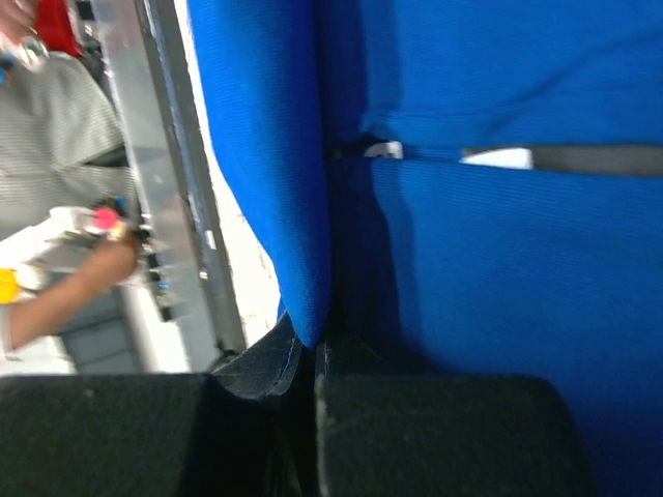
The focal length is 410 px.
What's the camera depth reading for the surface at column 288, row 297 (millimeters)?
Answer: 112
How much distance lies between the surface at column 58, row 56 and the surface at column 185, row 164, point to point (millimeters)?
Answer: 827
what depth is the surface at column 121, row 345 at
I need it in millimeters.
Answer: 2099
